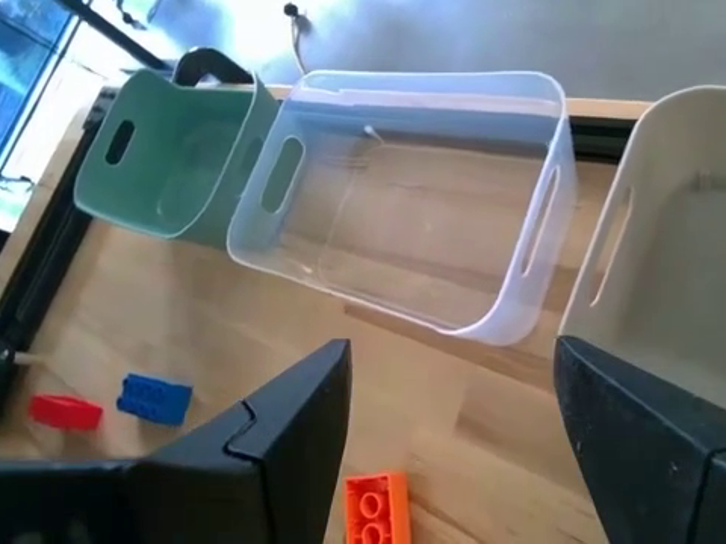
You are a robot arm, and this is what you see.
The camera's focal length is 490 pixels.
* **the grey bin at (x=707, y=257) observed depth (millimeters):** 239
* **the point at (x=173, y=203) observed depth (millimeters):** 522
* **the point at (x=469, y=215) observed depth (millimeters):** 330
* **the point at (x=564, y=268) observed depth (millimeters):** 285
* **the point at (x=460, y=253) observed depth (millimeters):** 327
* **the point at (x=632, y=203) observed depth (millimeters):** 220
